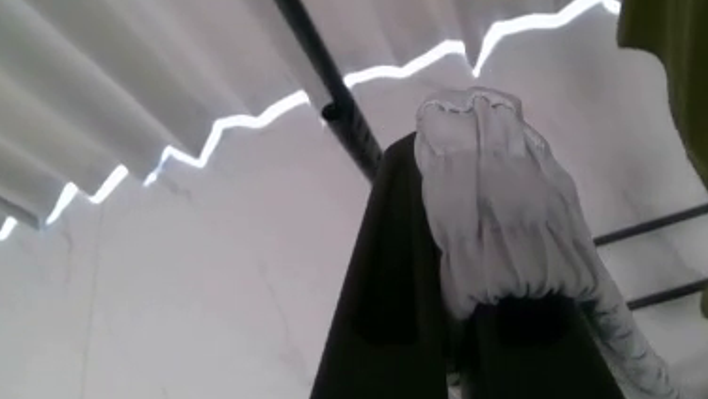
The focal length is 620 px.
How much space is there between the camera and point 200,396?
1.364 metres

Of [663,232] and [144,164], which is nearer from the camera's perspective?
[663,232]

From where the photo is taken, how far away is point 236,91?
159.2cm

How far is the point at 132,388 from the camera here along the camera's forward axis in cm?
142.9

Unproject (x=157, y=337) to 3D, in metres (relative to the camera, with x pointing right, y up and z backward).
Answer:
(-0.463, -0.326, -1.473)

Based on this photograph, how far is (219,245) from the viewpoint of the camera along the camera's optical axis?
5.037ft

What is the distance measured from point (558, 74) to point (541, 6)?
0.595 ft

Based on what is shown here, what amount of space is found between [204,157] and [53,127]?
376mm

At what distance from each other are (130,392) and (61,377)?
21.8 centimetres

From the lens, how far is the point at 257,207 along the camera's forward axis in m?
1.551

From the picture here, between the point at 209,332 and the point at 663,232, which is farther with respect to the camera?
the point at 209,332

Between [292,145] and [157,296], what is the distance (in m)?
0.503

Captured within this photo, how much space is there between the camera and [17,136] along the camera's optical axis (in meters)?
1.543

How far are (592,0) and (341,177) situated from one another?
0.763 metres

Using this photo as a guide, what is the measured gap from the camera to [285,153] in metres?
1.600

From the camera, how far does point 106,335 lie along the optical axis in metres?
1.524

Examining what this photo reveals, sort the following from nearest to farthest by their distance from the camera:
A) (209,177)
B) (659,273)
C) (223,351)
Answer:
(659,273), (223,351), (209,177)

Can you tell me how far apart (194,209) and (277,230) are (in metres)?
0.264

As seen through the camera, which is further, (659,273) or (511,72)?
(511,72)

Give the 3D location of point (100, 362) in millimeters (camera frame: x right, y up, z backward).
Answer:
(-603, -388, -1493)

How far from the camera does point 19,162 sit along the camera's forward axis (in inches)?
64.04

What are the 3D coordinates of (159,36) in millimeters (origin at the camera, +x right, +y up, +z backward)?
(-445, 373, -1397)

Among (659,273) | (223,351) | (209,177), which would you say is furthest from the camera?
(209,177)
